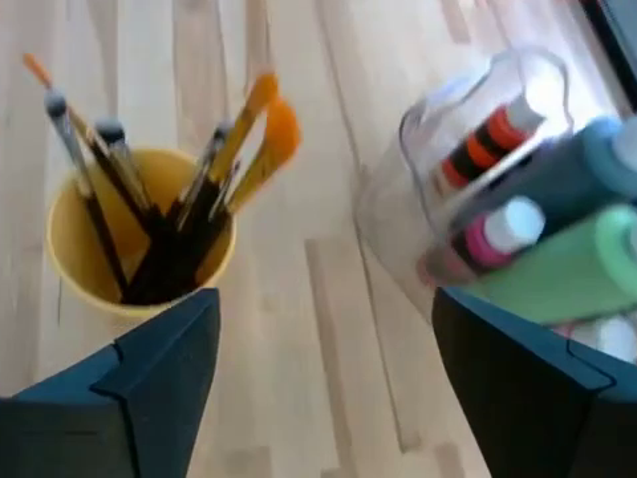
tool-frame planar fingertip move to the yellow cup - left 74 millimeters, up 14 millimeters
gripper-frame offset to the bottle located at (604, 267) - right 140 millimeters, down 32 millimeters, forward 96 millimeters
